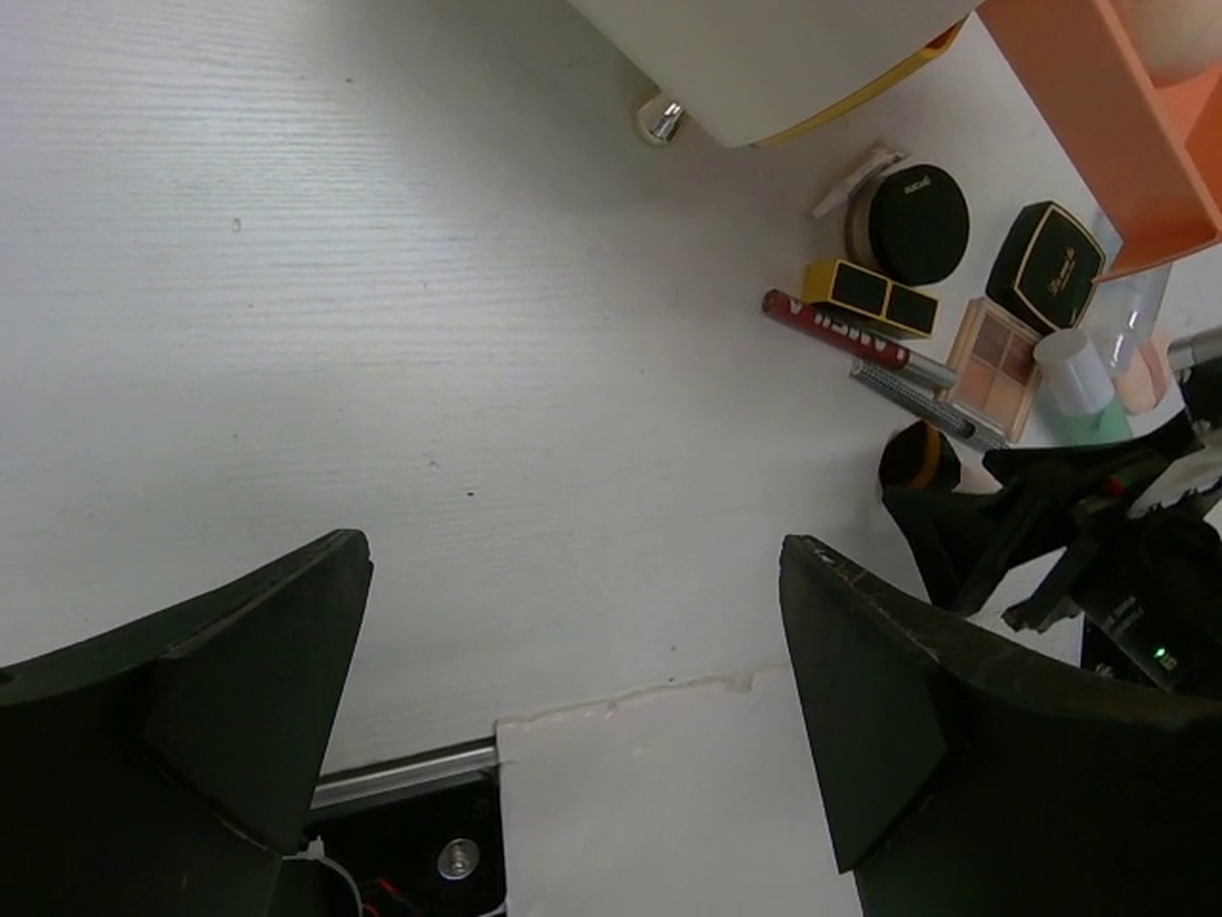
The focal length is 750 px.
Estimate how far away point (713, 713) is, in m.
0.400
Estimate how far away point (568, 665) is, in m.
0.370
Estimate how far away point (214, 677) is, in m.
0.092
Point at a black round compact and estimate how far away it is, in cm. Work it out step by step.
Position in the image: (909, 220)
Opposite edges: (846, 225), (969, 225)
Apparent size = 969 - 846 = 123 px
Actual size ≈ 6.7 cm
Depth = focal length × actual size / apparent size = 750 × 6.7 / 123 = 40.9 cm
